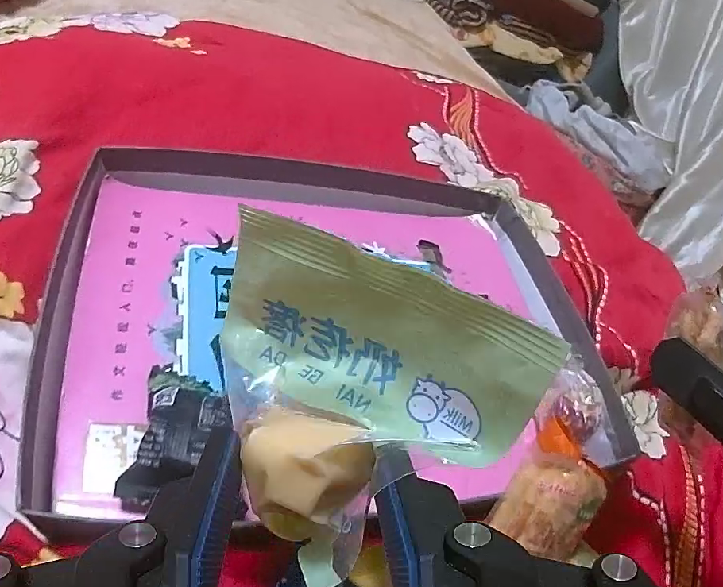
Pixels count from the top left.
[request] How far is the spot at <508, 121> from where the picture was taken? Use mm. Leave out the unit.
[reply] 613
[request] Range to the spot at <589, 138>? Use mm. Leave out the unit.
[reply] 1334
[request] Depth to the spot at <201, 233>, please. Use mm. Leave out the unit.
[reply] 280
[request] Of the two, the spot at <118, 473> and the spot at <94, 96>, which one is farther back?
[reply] spot at <94, 96>
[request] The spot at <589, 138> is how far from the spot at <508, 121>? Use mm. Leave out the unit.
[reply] 912
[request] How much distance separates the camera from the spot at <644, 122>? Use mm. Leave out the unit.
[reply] 1493
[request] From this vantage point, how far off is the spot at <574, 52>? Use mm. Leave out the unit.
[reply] 1577
